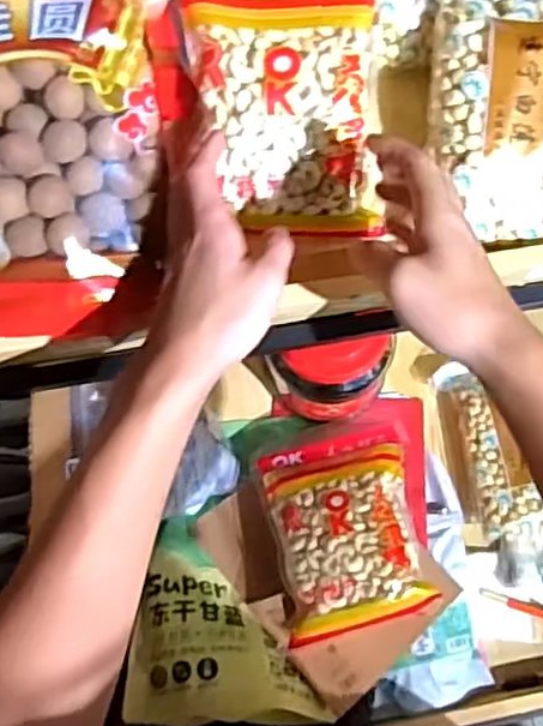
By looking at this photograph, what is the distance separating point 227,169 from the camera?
522 millimetres

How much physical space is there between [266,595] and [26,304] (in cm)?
46.0

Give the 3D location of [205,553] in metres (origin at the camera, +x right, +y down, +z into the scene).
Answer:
(-0.067, 0.199, 0.827)

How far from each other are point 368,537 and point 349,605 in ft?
0.212

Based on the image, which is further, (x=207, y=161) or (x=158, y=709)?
(x=158, y=709)

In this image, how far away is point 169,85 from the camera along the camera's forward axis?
54.4cm

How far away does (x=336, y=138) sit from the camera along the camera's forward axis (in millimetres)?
519

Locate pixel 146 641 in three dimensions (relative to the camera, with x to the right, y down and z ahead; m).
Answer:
(-0.118, 0.266, 0.768)

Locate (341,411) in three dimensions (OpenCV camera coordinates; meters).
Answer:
(0.079, 0.049, 0.830)

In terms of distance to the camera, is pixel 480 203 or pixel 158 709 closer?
pixel 480 203

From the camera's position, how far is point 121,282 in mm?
488

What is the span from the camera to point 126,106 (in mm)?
469

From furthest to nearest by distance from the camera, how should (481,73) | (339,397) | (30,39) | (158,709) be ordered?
(339,397) → (158,709) → (481,73) → (30,39)

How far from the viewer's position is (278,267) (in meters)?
0.437

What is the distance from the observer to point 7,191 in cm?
48.2

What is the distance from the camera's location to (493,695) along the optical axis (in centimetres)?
78.3

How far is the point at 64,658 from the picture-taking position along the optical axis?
0.371 metres

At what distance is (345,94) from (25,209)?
0.225m

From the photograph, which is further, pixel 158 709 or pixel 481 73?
pixel 158 709

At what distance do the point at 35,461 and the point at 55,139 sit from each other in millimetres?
249

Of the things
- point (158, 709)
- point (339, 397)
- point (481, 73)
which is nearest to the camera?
point (481, 73)

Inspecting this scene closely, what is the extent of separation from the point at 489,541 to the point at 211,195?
0.545m

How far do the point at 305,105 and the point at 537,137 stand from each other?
0.535 ft
